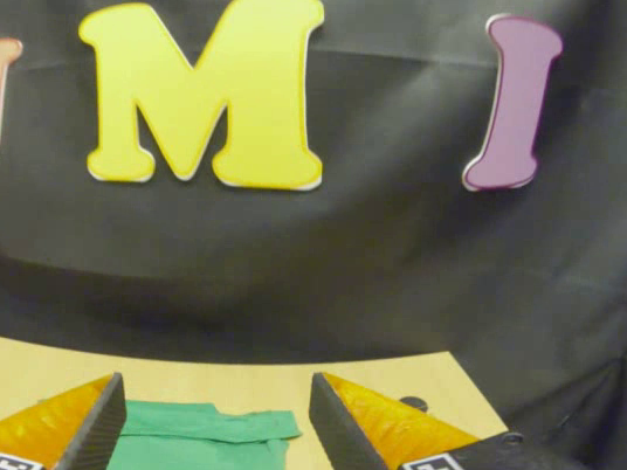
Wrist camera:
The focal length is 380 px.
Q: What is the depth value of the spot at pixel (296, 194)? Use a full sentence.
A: The camera sees the spot at pixel (296, 194) at a depth of 20.4 inches.
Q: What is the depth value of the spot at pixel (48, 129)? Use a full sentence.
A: The camera sees the spot at pixel (48, 129) at a depth of 17.1 inches.
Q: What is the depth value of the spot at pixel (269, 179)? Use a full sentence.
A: The camera sees the spot at pixel (269, 179) at a depth of 19.7 inches.
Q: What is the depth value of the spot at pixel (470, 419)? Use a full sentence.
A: The camera sees the spot at pixel (470, 419) at a depth of 19.6 inches.
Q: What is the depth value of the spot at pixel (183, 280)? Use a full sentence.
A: The camera sees the spot at pixel (183, 280) at a depth of 21.8 inches.
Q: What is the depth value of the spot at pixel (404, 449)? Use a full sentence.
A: The camera sees the spot at pixel (404, 449) at a depth of 3.6 inches.
